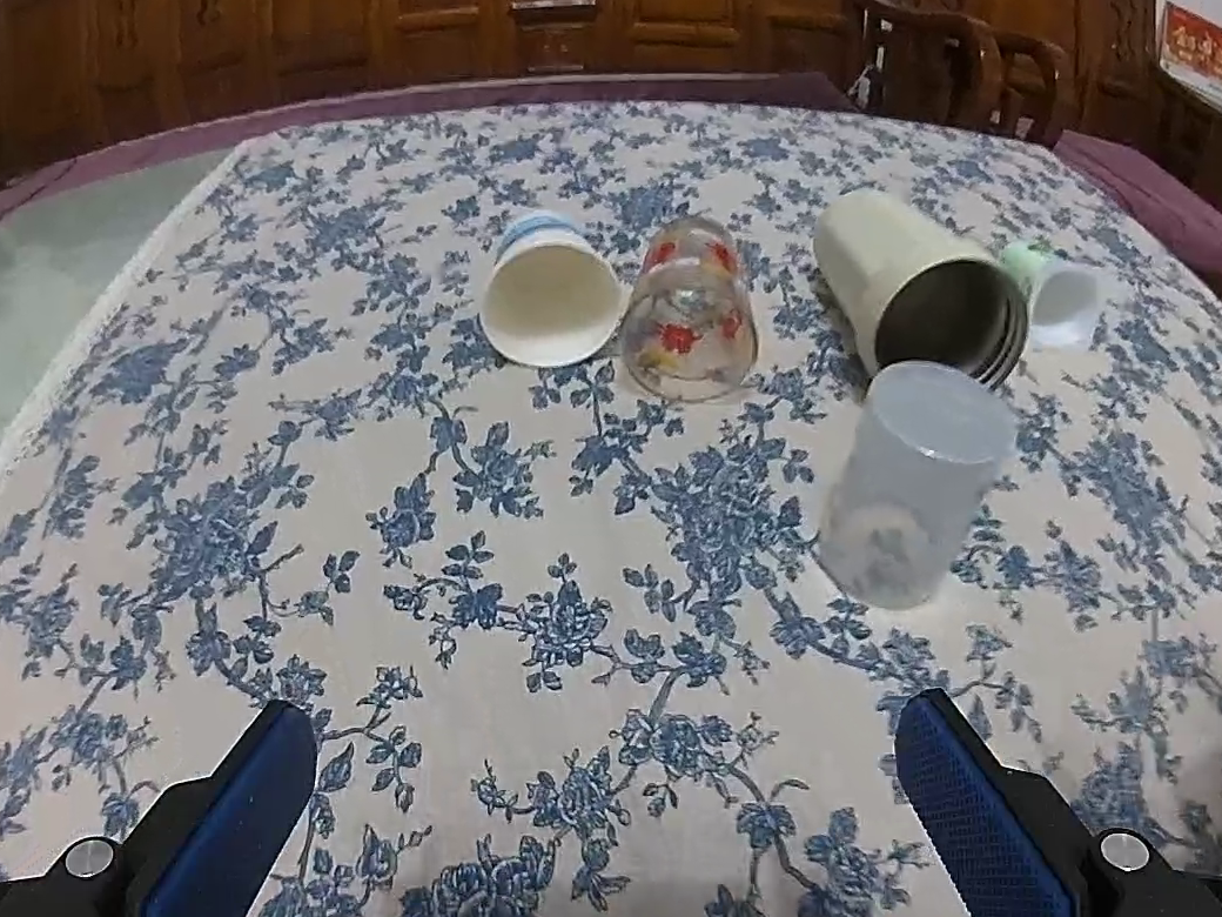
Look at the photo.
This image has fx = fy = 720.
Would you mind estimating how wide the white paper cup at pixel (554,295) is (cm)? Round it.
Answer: 7 centimetres
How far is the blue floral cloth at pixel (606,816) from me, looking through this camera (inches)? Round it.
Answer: 9 inches
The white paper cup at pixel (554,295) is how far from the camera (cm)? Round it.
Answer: 36 centimetres
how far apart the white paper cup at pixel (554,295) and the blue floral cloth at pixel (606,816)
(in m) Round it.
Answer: 0.25 metres
